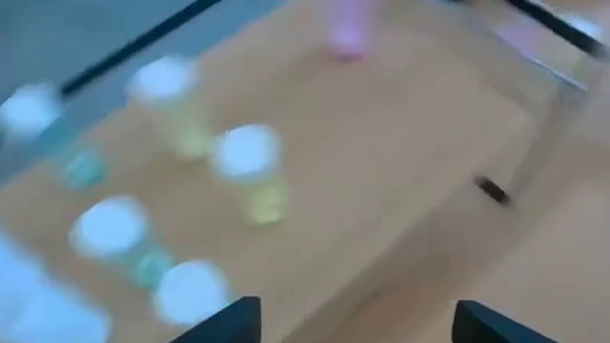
delta to the white-topped bottle at <32, 123> (gripper frame) (centimetres) ... 15.8 to the left / 3.2 up / 14.6 forward
left/right shift for the yellow bottle at <247, 152> (centimetres) ... 4.3 to the left
Own-frame vertical fingertip shift toward the yellow bottle at <247, 152> ... up
fingertip plane to the yellow bottle at <247, 152> (centimetres) ... 11.9
the pink bottle at <356, 6> ahead of fingertips along the approach axis (centimetres) ... 21.6
